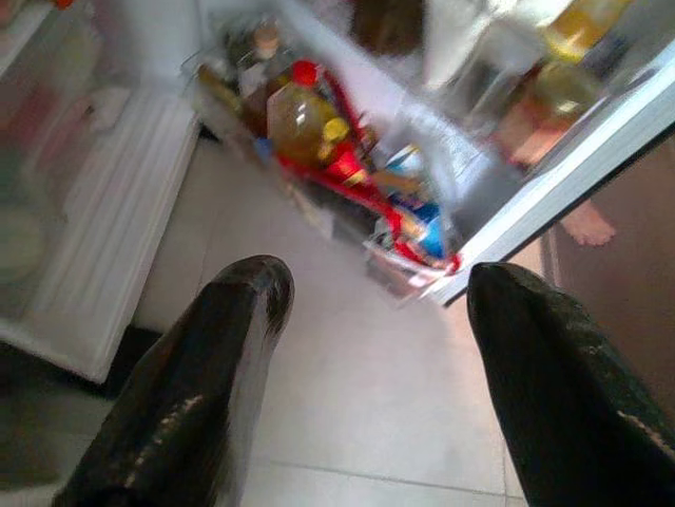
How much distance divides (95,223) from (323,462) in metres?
0.532

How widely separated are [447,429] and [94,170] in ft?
2.475

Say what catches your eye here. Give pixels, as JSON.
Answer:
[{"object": "yellow oil bottle", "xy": [301, 117]}]

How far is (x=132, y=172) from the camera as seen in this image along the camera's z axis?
2.404 ft

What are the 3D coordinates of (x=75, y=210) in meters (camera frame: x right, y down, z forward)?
(-0.420, -0.060, 0.682)

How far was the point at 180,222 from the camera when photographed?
80.6 cm

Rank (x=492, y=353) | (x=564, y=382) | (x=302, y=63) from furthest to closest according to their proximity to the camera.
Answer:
(x=302, y=63) > (x=492, y=353) > (x=564, y=382)

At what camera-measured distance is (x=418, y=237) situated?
57.3cm

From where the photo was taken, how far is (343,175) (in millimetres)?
591

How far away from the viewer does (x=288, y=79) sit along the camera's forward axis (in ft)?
1.973

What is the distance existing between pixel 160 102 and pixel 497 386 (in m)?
0.857

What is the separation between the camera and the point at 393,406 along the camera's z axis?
74.9 centimetres

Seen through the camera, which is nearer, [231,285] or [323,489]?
[231,285]

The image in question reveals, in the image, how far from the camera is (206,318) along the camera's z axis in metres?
0.067

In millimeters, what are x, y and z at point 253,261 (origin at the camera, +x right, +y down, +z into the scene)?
(-18, 3, 93)

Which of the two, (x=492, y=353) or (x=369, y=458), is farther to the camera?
(x=369, y=458)

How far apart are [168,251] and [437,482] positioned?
24.40 inches

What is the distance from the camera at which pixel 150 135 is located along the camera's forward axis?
77.1cm
